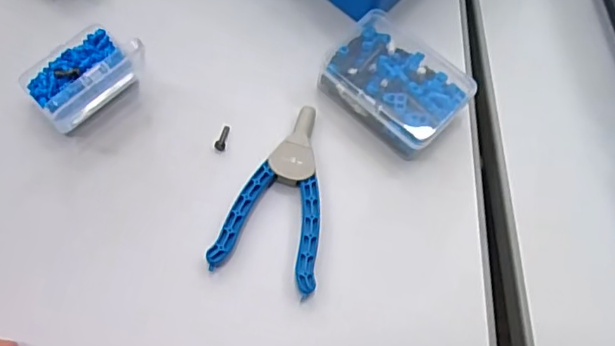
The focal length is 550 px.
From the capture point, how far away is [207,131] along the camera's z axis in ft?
1.302

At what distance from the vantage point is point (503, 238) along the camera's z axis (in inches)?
15.91

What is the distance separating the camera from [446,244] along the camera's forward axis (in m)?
0.393

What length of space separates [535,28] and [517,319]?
0.743 ft

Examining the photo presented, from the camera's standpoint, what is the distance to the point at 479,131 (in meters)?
0.426

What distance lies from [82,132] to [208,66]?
0.351 ft

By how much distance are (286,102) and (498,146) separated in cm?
15.6

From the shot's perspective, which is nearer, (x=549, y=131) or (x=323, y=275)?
(x=323, y=275)

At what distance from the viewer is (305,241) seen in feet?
1.214

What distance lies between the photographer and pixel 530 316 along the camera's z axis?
386 mm

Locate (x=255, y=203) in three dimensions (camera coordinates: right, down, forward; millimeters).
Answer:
(-37, 21, 381)

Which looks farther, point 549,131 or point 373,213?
point 549,131

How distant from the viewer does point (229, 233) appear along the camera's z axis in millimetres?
362

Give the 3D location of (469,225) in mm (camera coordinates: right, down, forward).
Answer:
(108, 36, 399)

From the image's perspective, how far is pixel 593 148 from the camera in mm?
437

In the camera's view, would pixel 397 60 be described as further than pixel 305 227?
Yes

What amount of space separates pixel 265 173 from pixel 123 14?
0.174 metres

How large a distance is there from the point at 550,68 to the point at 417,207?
0.158 m

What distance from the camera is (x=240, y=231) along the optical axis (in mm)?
372

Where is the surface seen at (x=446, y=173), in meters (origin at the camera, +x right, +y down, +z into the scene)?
(0.097, 0.000, 0.412)

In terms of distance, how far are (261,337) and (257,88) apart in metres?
0.181
